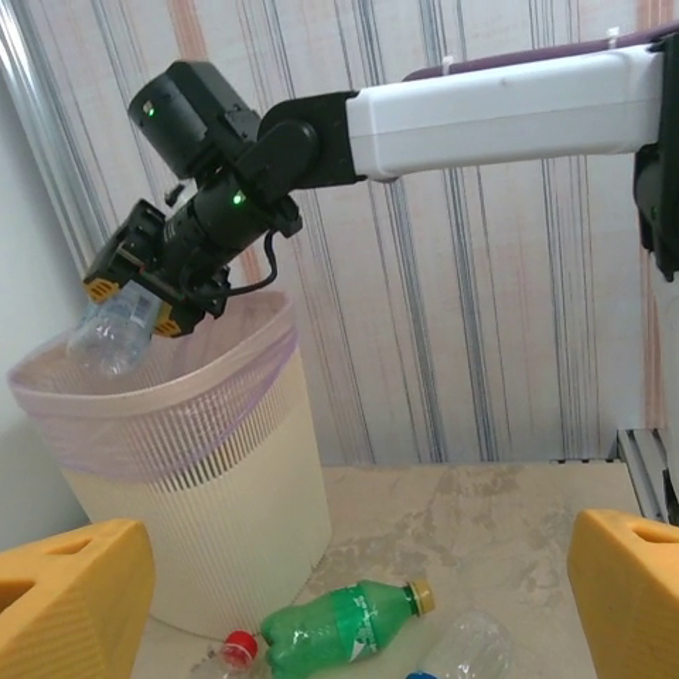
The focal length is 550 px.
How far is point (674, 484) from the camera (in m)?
0.42
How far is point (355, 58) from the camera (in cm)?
64.9
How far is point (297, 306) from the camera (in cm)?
80.0
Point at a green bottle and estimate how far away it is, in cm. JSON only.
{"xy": [343, 628], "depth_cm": 48.9}
